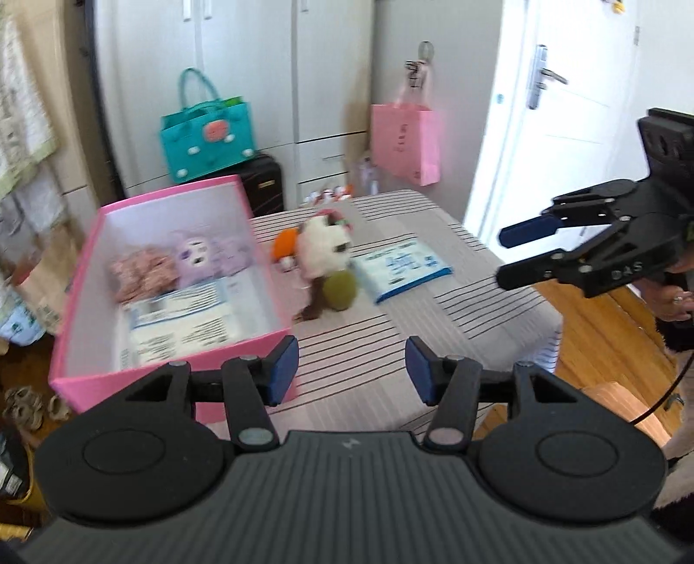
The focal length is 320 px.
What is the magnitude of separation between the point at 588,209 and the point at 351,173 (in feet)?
4.346

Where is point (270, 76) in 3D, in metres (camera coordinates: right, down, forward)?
(-0.291, -0.707, 1.019)

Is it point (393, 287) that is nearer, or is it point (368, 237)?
point (393, 287)

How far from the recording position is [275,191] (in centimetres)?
108.8

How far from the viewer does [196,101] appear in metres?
0.933

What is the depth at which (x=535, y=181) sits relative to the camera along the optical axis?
1034 millimetres

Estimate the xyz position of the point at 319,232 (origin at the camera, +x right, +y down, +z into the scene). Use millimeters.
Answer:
(-37, -44, 400)

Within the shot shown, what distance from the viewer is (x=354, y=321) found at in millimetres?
377

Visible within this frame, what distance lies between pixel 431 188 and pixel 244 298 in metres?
0.912

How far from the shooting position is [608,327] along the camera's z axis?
1.175 meters

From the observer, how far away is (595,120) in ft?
3.130

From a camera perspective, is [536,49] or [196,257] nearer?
[196,257]

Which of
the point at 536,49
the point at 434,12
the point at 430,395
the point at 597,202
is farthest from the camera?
the point at 434,12

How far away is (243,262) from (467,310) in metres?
0.304

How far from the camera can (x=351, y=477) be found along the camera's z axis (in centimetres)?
4.7

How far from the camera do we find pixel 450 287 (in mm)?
431

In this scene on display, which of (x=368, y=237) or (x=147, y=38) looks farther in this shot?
(x=147, y=38)

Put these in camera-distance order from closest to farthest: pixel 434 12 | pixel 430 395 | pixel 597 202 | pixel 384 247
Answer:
1. pixel 430 395
2. pixel 597 202
3. pixel 384 247
4. pixel 434 12

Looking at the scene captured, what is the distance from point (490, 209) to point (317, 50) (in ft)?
2.878

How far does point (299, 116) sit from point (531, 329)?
1.147 meters

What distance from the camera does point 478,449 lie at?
55mm

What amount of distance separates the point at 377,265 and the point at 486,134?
26.00 inches

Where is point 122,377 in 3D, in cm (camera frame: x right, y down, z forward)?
(-16.0, 7.7, 17.8)
